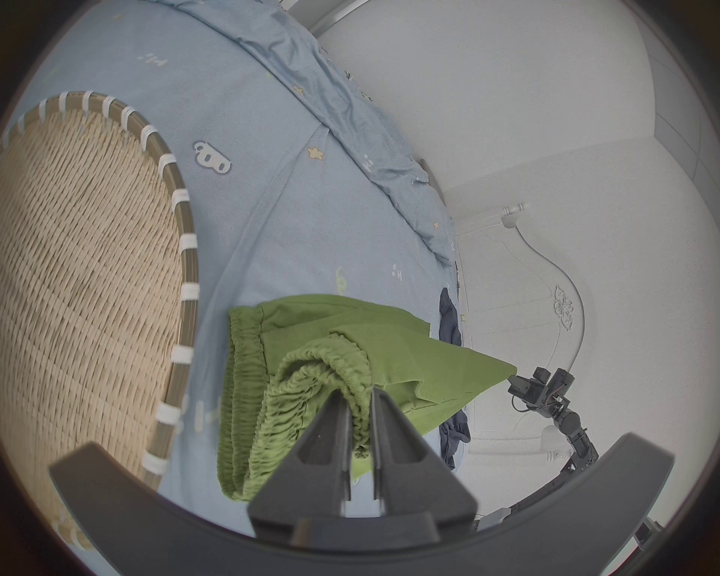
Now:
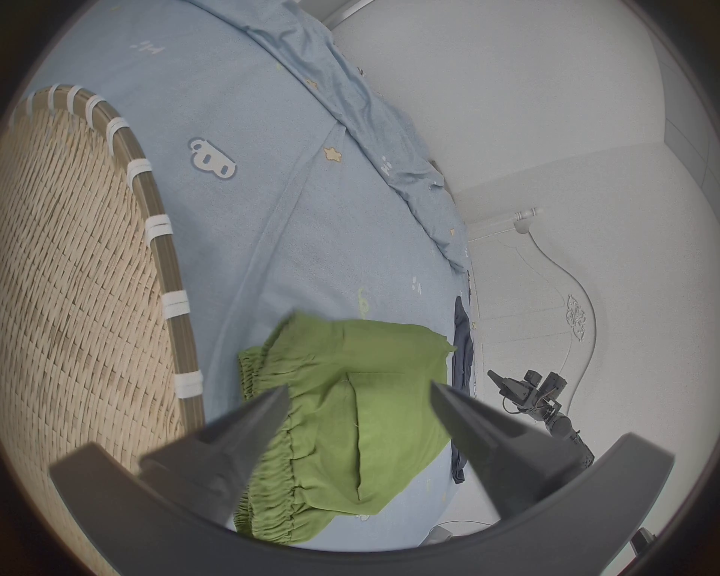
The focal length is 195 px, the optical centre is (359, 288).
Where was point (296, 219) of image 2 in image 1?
[280, 207]
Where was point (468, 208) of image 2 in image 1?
[458, 205]
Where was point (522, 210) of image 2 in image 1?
[510, 205]
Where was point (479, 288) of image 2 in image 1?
[467, 281]
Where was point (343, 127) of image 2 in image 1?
[327, 129]
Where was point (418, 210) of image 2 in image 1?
[400, 203]
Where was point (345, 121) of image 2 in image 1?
[328, 123]
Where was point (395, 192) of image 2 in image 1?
[376, 187]
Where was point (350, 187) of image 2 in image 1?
[331, 181]
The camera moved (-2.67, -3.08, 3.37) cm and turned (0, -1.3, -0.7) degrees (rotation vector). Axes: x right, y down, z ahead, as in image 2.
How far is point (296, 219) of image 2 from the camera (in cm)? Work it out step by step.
Match in image 1: (280, 207)
Lens distortion: too large to triangulate
Estimated depth ≈ 19.6 cm
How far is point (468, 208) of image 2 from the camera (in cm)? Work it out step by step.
Match in image 1: (458, 205)
Lens distortion: too large to triangulate
Estimated depth ≈ 135.8 cm
